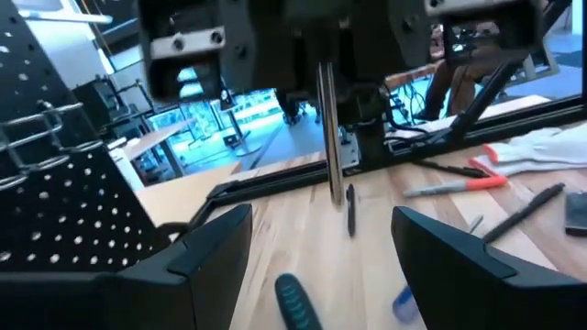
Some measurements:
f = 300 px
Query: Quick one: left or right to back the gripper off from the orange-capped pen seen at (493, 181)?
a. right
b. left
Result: b
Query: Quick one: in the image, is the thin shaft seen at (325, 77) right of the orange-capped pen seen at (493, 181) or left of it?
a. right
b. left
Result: b
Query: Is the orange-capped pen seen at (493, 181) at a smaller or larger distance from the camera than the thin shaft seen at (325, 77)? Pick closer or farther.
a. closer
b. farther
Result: b
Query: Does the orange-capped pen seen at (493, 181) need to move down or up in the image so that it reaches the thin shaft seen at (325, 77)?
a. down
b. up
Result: b
